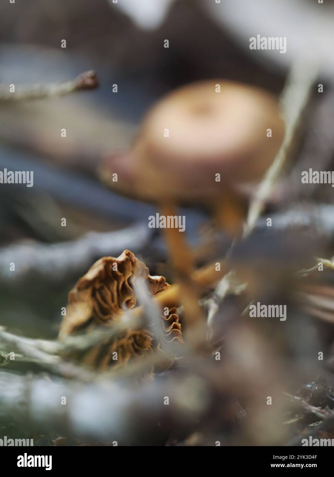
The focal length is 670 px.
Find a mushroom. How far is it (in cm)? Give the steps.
Position in the image: (200, 156)
Edges: (164, 231), (250, 88)
Size in the image = √((250 − 164)² + (231 − 88)²) = 167 px
Real size ≈ 2.6 cm
Depth = focal length × real size ÷ size in the image = 670 × 2.6 ÷ 167 = 10.4 cm
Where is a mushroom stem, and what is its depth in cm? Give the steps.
Position in the image: (185, 280)
Edges: (167, 202), (199, 346)
Size in the image = √((199 − 167)² + (346 − 202)²) = 148 px
Real size ≈ 2.2 cm
Depth = focal length × real size ÷ size in the image = 670 × 2.2 ÷ 148 = 10.0 cm
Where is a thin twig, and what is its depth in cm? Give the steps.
Position in the image: (292, 119)
Edges: (246, 235), (308, 63)
Size in the image = √((308 − 246)² + (235 − 63)²) = 183 px
Real size ≈ 3.0 cm
Depth = focal length × real size ÷ size in the image = 670 × 3.0 ÷ 183 = 11.0 cm
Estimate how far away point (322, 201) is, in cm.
10.9
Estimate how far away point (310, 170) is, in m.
0.109
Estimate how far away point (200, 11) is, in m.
0.116
